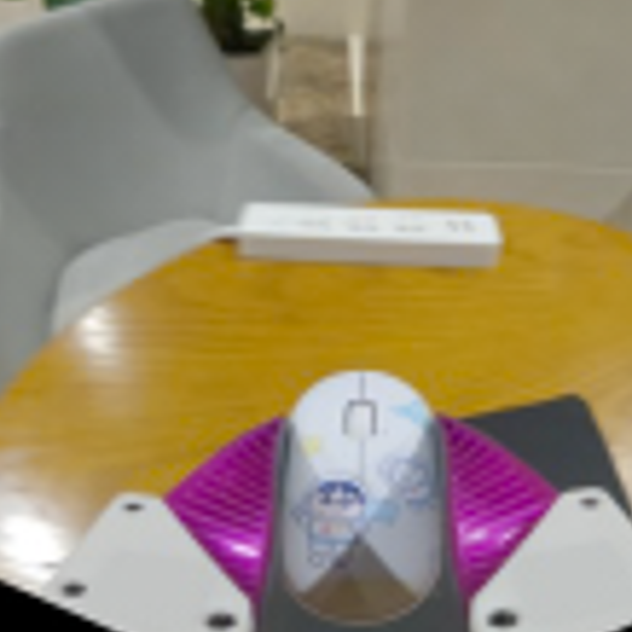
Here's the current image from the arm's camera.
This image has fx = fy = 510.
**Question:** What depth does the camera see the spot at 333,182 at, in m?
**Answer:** 0.759 m

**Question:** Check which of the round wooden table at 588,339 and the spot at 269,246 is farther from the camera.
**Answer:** the spot at 269,246

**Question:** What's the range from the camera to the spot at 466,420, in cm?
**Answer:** 34.7 cm

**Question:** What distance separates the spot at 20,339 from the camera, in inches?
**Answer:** 27.4 in

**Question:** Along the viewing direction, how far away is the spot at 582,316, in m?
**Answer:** 0.405 m

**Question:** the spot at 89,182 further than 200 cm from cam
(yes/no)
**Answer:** no

